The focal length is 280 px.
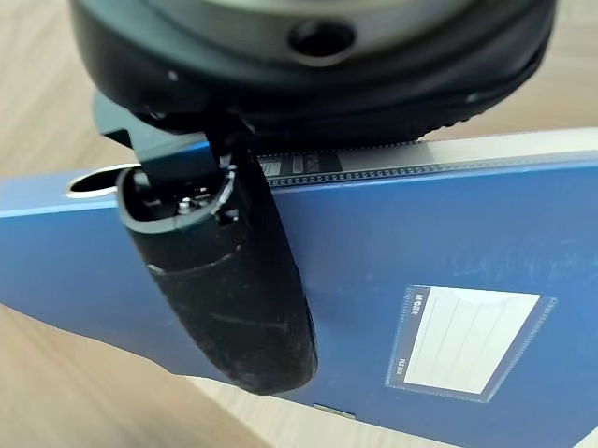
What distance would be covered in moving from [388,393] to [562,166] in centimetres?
12.4

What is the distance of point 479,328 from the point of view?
0.098m

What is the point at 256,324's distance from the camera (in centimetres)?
6.6

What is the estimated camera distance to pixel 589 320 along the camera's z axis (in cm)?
9.0

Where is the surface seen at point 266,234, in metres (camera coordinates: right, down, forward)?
(-0.007, 0.002, 0.059)

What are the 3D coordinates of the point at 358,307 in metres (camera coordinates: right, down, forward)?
(0.021, 0.029, 0.096)

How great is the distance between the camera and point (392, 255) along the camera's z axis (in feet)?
0.264

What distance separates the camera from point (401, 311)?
3.79 inches

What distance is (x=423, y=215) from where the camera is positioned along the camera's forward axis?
0.072m

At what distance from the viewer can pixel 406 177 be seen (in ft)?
0.219

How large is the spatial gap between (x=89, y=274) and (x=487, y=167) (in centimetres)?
13.3

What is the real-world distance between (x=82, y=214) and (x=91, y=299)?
0.054 m

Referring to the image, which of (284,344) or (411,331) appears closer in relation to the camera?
(284,344)

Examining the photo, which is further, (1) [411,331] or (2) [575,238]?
(1) [411,331]

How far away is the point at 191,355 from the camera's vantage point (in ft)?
0.499

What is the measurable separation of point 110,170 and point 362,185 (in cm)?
8.0

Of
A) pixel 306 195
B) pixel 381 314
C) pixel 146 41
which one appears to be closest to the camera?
pixel 146 41

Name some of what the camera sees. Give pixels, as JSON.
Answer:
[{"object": "white label pocket", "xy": [463, 341]}]
